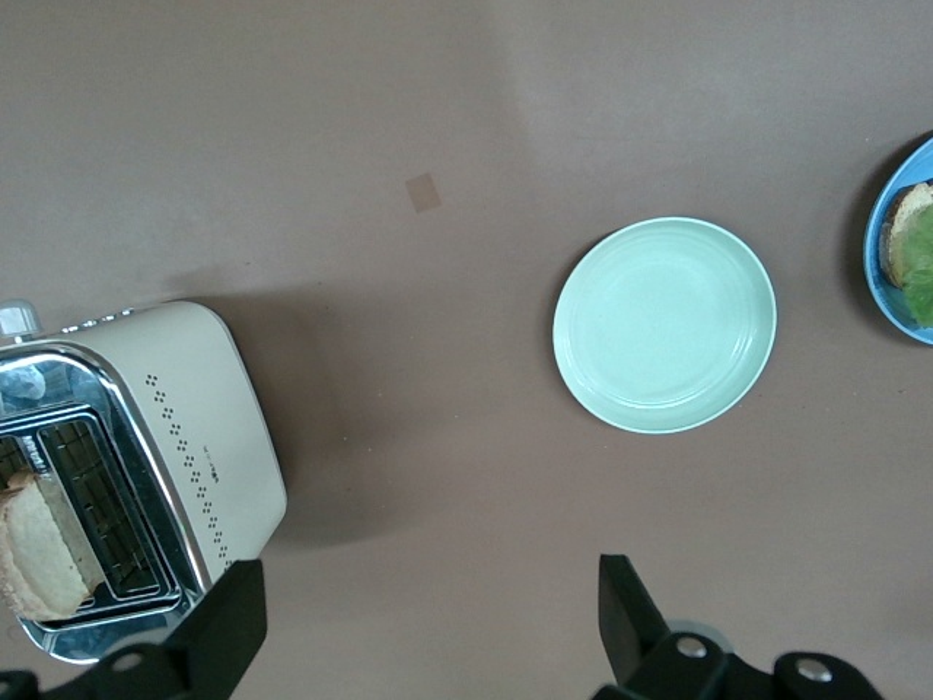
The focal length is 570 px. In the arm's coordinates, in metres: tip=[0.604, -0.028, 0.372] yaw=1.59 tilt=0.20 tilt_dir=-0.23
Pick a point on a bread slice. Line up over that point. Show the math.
Bread slice: at (38, 541)
Going straight down, the gripper lands at: (479, 310)
Error right in the image: about -0.291 m
Error up in the image: about -0.112 m
Image right, in the arm's axes = (cos(yaw), sin(yaw)) = (cos(1.59), sin(1.59)) = (-0.019, 1.000)
Image up, in the arm's axes = (-sin(yaw), cos(yaw)) = (-1.000, -0.019)
Move = error right * image right + error up * image up = -0.291 * (-0.019, 1.000) + (-0.112) * (-1.000, -0.019) = (0.118, -0.289) m
Target = tip + move = (0.604, -0.028) + (0.118, -0.289) = (0.722, -0.317) m
Length of the move = sqrt(0.118^2 + (-0.289)^2) = 0.312 m
Already lined up (within 0.02 m)? 0.312 >= 0.02, so no
